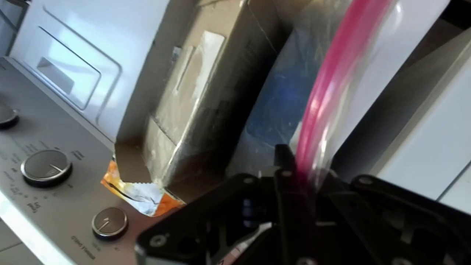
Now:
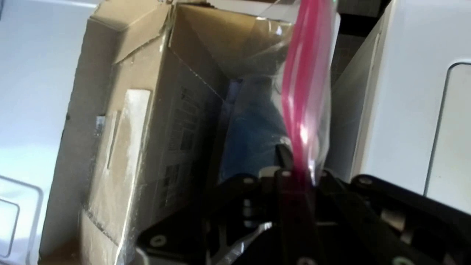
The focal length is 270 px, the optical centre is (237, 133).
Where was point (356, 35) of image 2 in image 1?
[455, 25]
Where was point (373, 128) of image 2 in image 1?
[428, 118]
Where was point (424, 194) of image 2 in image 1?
[445, 190]
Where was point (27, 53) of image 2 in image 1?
out of view
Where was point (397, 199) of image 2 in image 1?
on the gripper
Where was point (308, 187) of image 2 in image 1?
on the gripper
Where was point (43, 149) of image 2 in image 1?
[132, 35]
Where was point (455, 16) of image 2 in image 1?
out of view
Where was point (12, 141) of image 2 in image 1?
[109, 18]
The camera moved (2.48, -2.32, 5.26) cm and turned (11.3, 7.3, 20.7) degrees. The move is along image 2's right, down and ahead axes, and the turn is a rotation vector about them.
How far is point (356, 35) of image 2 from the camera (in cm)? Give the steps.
Match in image 1: (455, 25)
Lens distortion: small
Without the rotation = (455, 25) rotated by (-11.3, -7.3, -20.7) degrees = (356, 35)
Disparity in x = 356 - 356 = 0 px, too small to triangulate
Depth by eye ≈ 115.2 cm
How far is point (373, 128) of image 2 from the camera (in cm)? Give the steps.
Match in image 1: (428, 118)
Lens distortion: small
Without the rotation = (428, 118) rotated by (-11.3, -7.3, -20.7) degrees = (372, 114)
Disparity in y = 114 - 128 = -14 px
Pixels from centre = 114 - 133 = -19 px
Depth = (focal length · move down - pixels from centre · move ahead) / disparity = (270 · (-2.32) - (-19) · 5.26) / (-14) = (-626.4 - (-99.94)) / (-14) = -526.46 / (-14) = 37.6 cm
